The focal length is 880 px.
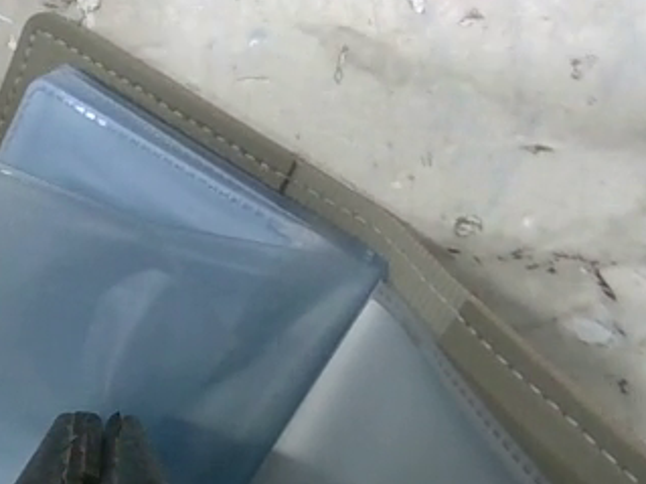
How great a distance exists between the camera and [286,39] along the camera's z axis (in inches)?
5.86

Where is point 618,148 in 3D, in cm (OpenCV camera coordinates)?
(4.0, -1.3, 13.5)

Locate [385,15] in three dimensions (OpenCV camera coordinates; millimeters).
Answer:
(9, -35, 143)

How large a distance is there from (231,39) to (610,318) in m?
0.07

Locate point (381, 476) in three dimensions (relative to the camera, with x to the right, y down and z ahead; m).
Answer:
(0.009, 0.036, 0.138)

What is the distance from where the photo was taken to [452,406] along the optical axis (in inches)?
5.48

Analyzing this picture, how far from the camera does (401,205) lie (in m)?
0.14

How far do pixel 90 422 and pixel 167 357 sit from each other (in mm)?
17

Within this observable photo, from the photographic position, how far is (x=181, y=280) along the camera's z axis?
0.14 metres

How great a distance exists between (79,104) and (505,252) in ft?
0.23

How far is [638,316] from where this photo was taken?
13.5 centimetres

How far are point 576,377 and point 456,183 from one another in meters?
0.03

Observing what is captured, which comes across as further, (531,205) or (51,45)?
(51,45)

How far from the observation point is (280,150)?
15.0cm

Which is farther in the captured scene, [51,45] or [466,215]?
[51,45]

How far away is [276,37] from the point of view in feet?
0.49

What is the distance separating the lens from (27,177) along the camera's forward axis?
0.471 feet

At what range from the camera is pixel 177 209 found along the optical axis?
0.464 feet

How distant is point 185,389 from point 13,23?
0.263 feet

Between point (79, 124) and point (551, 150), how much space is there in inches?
2.86

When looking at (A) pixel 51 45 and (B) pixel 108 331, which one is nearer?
(B) pixel 108 331
